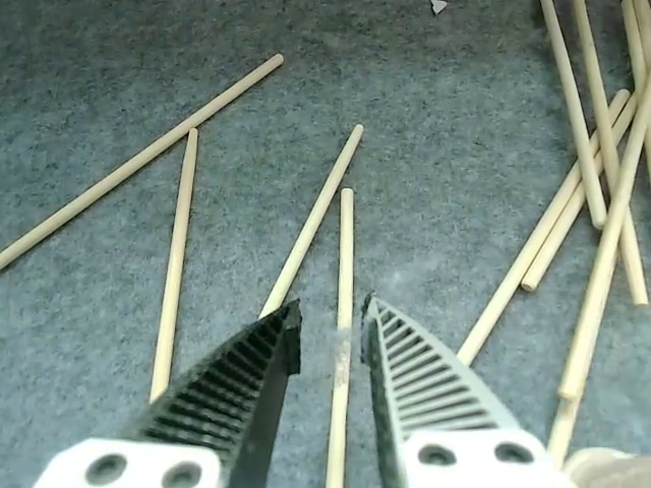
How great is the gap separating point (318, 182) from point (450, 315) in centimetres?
8.2

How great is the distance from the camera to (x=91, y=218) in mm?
198

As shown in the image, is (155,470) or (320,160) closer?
(155,470)

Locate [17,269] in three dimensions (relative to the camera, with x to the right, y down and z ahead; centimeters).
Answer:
(-12.0, 1.3, 18.6)

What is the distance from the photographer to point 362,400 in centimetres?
16.9

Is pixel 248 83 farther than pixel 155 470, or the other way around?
pixel 248 83

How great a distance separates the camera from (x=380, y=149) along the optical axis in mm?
221

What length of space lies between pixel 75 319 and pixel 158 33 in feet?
0.508

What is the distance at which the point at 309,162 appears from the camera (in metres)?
0.217

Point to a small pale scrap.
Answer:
(438, 7)

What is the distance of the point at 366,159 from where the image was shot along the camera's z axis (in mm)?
219

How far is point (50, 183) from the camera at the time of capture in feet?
0.663

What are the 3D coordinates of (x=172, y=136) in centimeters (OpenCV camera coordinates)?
(-6.7, -4.7, 21.5)

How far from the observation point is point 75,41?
23.9cm

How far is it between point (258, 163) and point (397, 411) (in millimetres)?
149

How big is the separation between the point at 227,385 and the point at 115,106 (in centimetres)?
17.4

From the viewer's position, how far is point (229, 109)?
0.225 m
